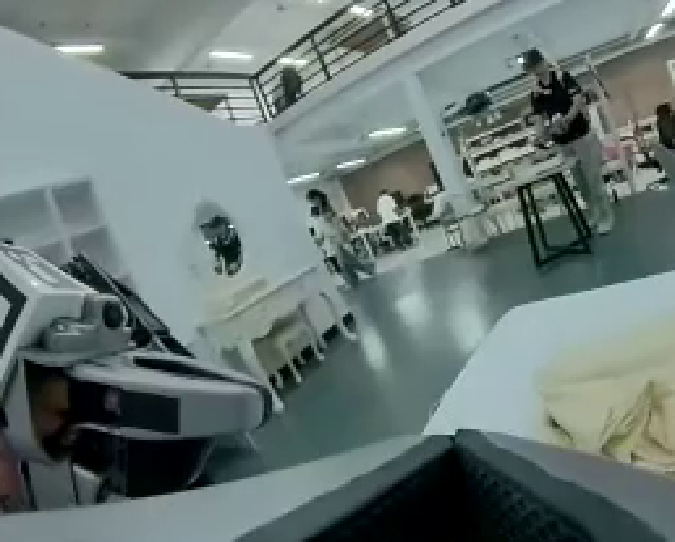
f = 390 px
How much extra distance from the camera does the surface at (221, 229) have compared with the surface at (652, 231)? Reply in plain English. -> Just about 0.93 meters.
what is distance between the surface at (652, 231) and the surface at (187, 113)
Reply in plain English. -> They're about 4.00 meters apart.
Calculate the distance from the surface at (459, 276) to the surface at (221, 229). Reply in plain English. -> Just about 2.30 meters.
